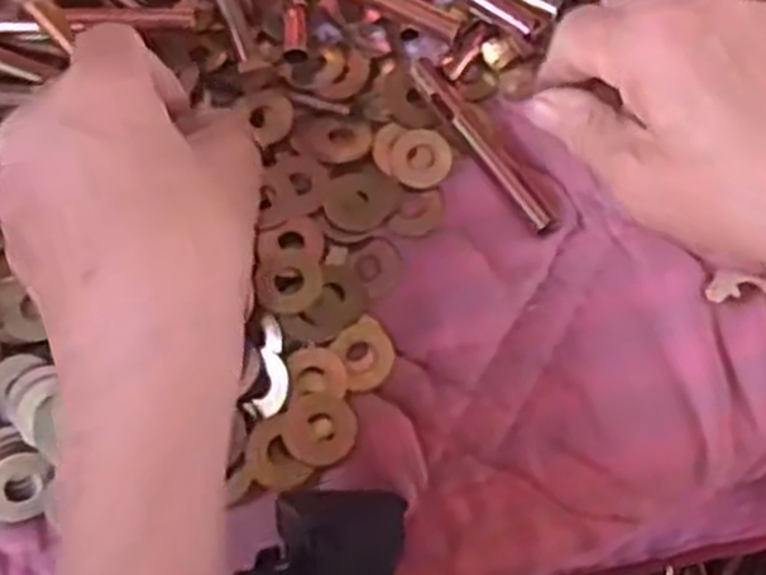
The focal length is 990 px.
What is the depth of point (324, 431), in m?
0.34
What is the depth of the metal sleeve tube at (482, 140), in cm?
38.6
